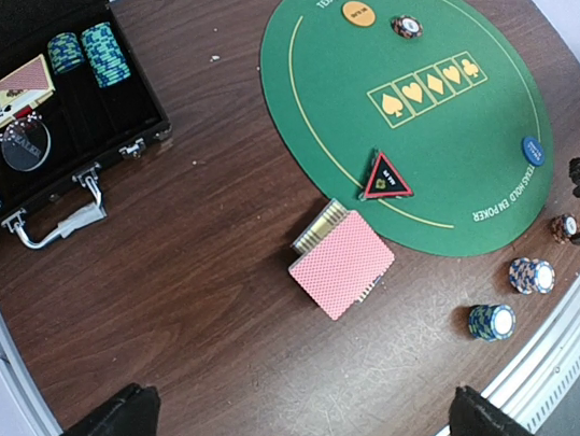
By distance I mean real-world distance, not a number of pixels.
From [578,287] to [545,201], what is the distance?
15.1 centimetres

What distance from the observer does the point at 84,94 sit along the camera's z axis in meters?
0.35

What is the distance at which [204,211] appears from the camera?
1.199 ft

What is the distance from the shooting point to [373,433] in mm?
340

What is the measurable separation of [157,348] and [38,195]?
19.7 cm

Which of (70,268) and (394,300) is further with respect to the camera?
(394,300)

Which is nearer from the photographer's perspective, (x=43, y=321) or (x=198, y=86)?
(x=43, y=321)

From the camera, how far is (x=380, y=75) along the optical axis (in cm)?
44.4

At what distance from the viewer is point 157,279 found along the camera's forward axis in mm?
341

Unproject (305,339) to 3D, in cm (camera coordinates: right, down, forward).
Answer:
(1.5, 12.3, 35.4)

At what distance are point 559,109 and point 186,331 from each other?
0.69 m

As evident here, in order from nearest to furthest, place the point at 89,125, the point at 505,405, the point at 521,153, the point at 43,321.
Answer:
the point at 43,321
the point at 89,125
the point at 505,405
the point at 521,153

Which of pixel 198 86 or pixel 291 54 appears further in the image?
pixel 291 54

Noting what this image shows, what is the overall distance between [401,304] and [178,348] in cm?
24.2

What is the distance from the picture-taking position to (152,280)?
13.39 inches

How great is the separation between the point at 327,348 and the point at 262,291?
3.55 inches

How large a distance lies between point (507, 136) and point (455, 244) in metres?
0.21

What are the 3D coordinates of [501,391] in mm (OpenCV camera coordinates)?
(273, 223, 376)

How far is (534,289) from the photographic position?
37.6 centimetres

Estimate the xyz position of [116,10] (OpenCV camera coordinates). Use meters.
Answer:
(-0.239, -0.286, 0.404)

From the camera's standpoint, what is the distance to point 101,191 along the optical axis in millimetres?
350

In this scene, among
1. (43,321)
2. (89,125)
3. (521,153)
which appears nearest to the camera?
(43,321)

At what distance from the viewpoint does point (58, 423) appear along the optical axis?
285mm
